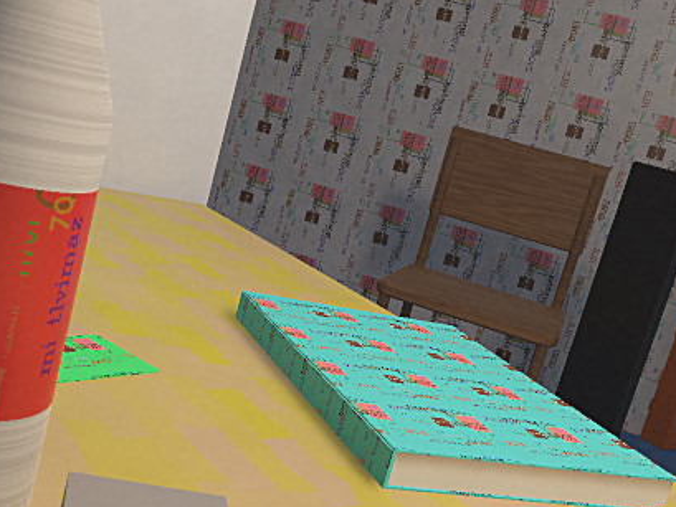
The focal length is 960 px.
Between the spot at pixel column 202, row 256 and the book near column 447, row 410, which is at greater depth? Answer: spot at pixel column 202, row 256
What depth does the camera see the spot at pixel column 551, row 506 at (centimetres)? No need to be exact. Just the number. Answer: 46
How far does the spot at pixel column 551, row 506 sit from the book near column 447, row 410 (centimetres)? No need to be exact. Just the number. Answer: 7
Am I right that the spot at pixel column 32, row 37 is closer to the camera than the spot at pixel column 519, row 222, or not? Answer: Yes
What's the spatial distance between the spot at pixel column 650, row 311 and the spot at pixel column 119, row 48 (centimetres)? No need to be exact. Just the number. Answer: 157
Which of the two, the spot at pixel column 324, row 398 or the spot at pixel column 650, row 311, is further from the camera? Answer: spot at pixel column 650, row 311
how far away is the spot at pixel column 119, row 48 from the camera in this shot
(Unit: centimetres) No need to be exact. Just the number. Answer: 100
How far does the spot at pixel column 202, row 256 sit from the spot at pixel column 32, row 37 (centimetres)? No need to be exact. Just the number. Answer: 54
